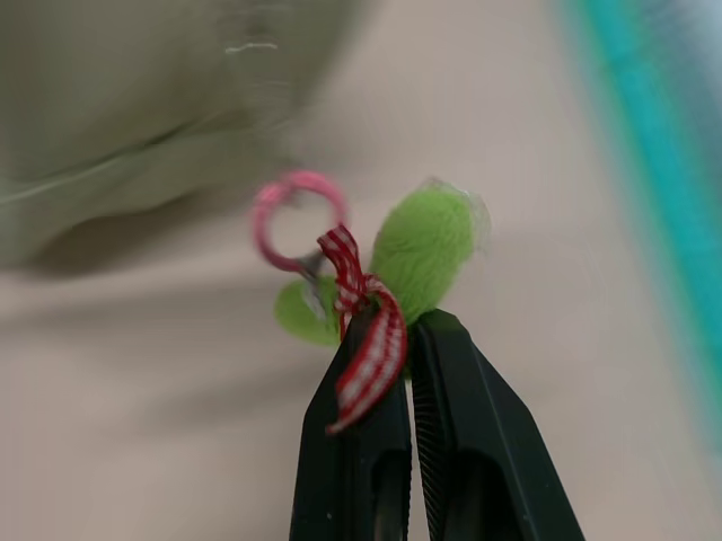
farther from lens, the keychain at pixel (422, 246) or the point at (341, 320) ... The point at (341, 320).
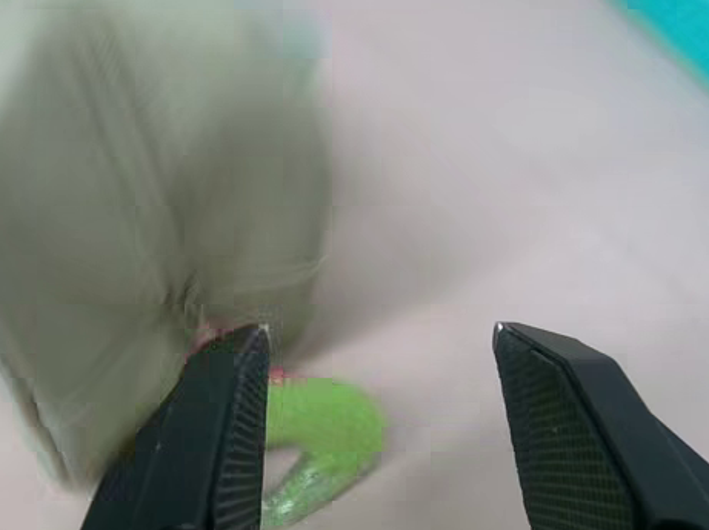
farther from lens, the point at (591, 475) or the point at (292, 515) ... The point at (292, 515).
